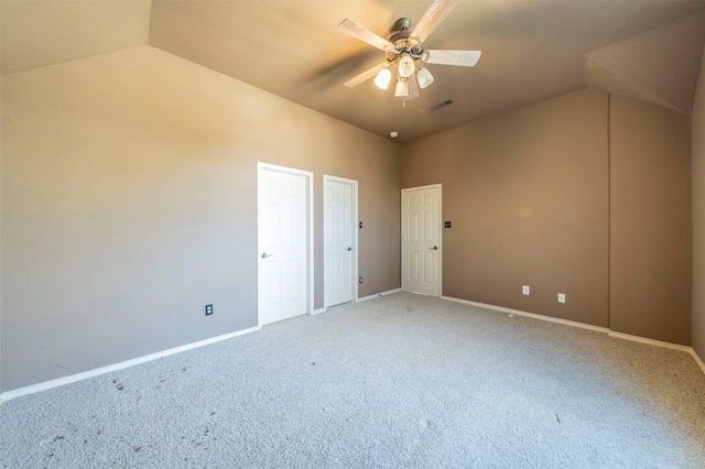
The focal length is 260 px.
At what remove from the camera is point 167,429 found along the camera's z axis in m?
1.62

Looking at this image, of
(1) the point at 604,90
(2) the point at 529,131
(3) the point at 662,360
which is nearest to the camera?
(3) the point at 662,360

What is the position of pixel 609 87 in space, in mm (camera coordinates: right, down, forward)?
(2826, -1616, 2891)

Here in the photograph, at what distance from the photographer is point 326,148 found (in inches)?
159

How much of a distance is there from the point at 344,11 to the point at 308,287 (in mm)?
3131

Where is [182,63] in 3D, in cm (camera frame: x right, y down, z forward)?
(-172, -173, 266)

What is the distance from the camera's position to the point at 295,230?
12.2 ft

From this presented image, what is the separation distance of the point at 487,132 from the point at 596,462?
3.92m

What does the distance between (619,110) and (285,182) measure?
4.01 m

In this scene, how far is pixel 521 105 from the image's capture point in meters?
3.62

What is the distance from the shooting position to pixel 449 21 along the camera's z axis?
2115mm

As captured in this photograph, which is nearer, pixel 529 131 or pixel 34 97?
pixel 34 97

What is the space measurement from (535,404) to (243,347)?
259 cm

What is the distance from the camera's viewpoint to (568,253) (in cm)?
335

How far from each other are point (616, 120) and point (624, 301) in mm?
2026

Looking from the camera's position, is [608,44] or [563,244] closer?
[608,44]

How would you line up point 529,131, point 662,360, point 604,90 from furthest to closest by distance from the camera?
1. point 529,131
2. point 604,90
3. point 662,360

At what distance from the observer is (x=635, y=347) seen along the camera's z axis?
2699 millimetres

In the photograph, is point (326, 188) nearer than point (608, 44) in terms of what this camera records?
No

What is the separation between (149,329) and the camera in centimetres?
248

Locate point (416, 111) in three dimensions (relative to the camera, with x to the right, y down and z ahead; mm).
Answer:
(935, -1782, 3816)

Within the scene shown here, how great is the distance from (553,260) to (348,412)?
329cm

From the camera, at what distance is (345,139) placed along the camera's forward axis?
429 centimetres
